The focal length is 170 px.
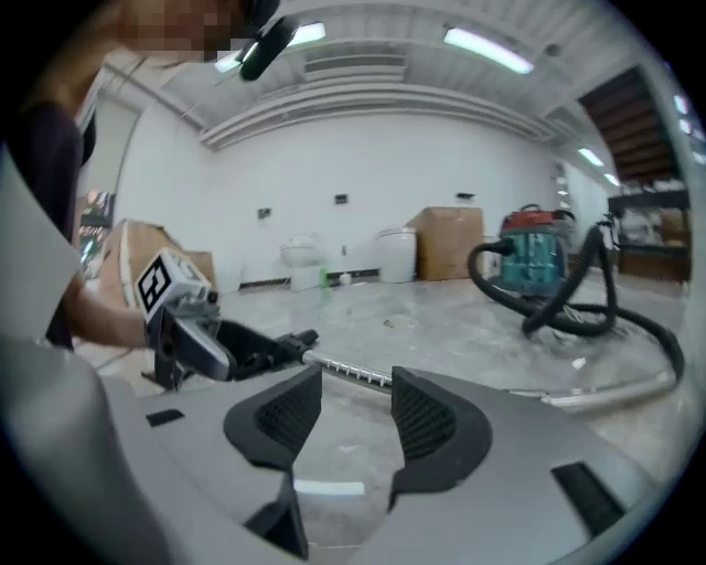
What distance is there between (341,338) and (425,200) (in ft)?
7.372

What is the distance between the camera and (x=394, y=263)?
1.451 m

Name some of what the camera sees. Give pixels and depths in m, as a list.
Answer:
- wand (353, 373): 0.259 m

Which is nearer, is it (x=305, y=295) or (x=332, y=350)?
(x=332, y=350)

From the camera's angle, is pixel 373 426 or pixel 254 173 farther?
pixel 254 173

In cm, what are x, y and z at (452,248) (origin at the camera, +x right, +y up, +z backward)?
(83.9, 28.4, -130.5)

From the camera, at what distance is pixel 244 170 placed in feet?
6.753

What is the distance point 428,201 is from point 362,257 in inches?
47.60

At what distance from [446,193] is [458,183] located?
27.7 centimetres

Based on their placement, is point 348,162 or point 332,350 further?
point 348,162

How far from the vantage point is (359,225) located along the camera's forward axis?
2.145 metres

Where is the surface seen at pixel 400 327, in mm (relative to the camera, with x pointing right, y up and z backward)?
(153, -153, -540)

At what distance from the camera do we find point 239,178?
2074 millimetres

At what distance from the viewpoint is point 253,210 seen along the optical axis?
214.3 centimetres

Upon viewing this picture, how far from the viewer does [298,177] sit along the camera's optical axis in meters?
2.066

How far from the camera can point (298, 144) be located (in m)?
1.991

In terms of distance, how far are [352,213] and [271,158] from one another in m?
1.566

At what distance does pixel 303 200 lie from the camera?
2.114 m
